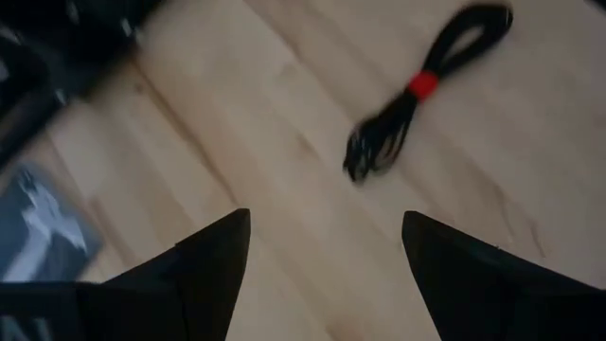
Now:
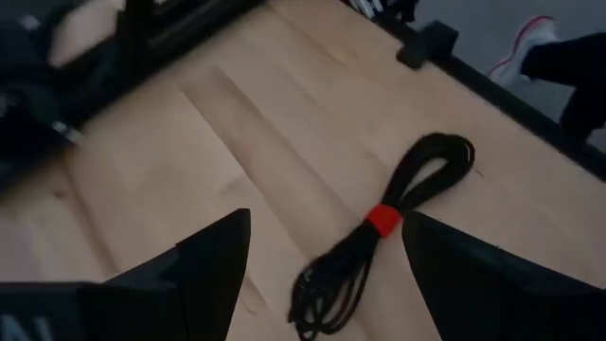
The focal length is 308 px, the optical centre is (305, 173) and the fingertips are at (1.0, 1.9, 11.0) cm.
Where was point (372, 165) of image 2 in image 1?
[412, 37]
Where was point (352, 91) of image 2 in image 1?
out of view
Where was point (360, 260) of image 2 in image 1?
[400, 121]
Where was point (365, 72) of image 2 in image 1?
out of view
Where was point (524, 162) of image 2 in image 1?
[564, 21]
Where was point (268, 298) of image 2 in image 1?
[324, 153]
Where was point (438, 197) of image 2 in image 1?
[475, 60]
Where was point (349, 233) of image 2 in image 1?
[390, 104]
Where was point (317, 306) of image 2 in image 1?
[368, 154]
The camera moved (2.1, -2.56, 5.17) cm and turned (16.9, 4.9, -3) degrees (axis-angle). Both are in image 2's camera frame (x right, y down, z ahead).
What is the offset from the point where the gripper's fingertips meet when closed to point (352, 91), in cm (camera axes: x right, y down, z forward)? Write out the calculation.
In image 1: out of view, so can't triangulate
Depth by eye ~ 29.0 cm
Right of the camera = (x - centre x) * depth / focal length = (352 - 305) * 29.0 / 308 = 4.4 cm
Down from the camera = (y - centre y) * depth / focal length = (91 - 173) * 29.0 / 308 = -7.7 cm
Offset = (right, down, depth) - fingertips = (4.4, -7.7, 29.0) - (1.0, 1.9, 11.0) = (3.4, -9.6, 18.0) cm
Between the fingers? no
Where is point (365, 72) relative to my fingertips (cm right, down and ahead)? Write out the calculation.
In image 1: out of view, so can't triangulate
Depth by eye ~ 29.7 cm
Right of the camera = (x - centre x) * depth / focal length = (365 - 305) * 29.7 / 308 = 5.8 cm
Down from the camera = (y - centre y) * depth / focal length = (72 - 173) * 29.7 / 308 = -9.7 cm
Offset = (right, down, depth) - fingertips = (5.8, -9.7, 29.7) - (1.0, 1.9, 11.0) = (4.8, -11.6, 18.7) cm
Between the fingers? no
